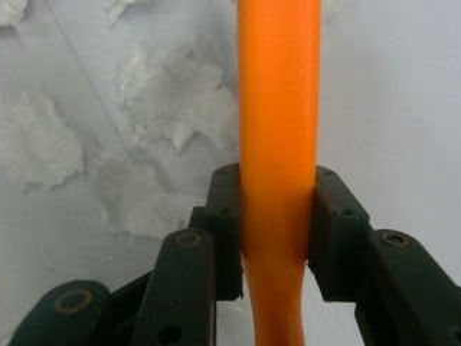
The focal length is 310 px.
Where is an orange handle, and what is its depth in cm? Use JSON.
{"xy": [280, 25], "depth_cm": 7.9}
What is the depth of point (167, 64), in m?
0.174
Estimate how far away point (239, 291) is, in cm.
8.1
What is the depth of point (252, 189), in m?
0.090
